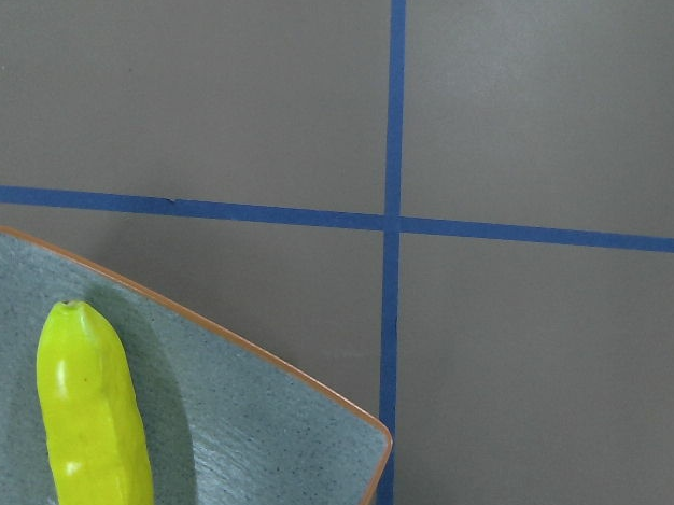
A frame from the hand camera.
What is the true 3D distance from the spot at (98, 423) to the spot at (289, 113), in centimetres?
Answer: 20.5 centimetres
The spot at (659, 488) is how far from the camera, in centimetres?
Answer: 32.2 centimetres
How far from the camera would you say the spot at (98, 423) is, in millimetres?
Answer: 205 millimetres
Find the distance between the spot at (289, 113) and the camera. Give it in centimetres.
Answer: 31.6 centimetres
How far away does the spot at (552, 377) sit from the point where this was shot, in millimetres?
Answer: 320 millimetres
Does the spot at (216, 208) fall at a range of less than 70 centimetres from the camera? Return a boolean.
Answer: true
